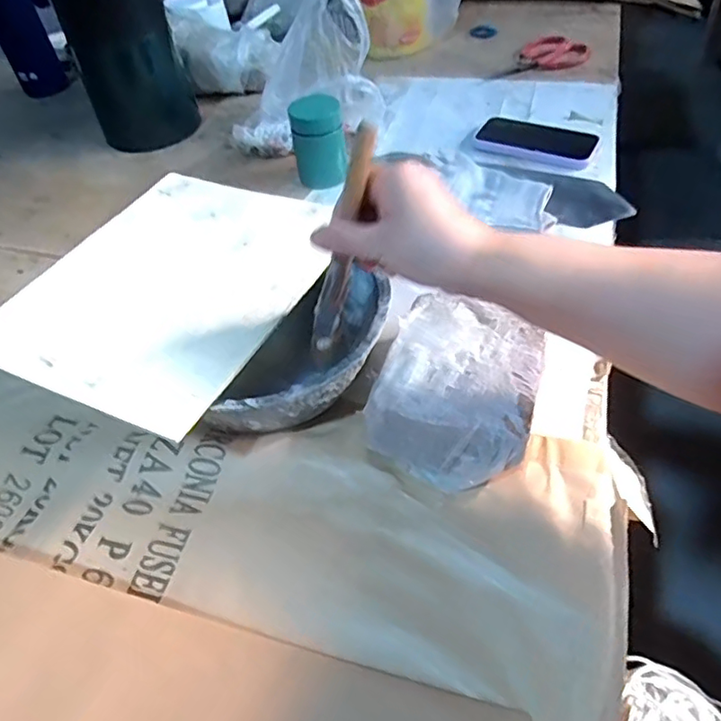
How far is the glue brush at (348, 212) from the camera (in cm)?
40.2
